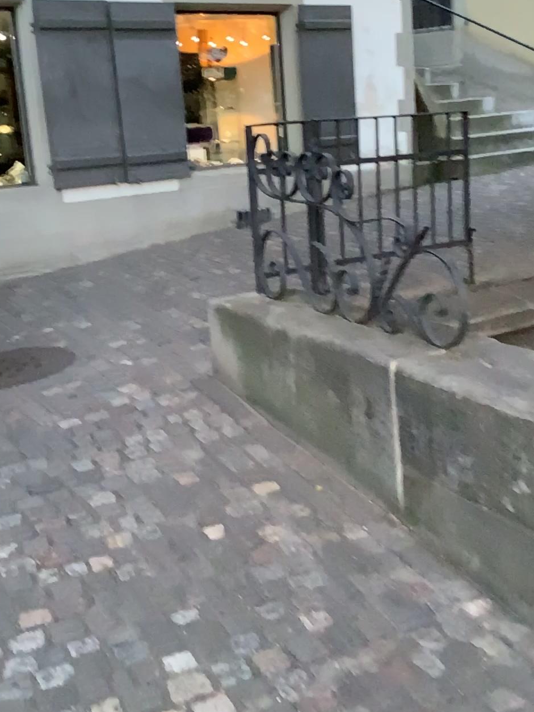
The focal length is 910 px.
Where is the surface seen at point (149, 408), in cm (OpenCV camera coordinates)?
(-53, 24, 411)

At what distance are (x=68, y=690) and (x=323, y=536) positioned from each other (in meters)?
0.99

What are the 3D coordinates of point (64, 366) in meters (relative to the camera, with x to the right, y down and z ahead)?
(-1.05, 0.05, 4.71)

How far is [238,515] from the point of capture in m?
3.15

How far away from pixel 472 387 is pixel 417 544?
605 mm

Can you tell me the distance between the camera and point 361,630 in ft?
8.28

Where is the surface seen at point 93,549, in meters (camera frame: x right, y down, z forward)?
(-0.56, 0.62, 2.98)

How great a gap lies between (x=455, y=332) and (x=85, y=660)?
5.45 feet

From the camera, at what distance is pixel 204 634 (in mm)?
2530

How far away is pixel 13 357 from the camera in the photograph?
4795mm

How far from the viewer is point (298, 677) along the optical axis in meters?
2.34

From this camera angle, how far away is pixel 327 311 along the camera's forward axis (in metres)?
3.80

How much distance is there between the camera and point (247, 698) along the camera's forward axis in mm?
2276

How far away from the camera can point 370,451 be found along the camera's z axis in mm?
3154

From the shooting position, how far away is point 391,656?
7.92ft
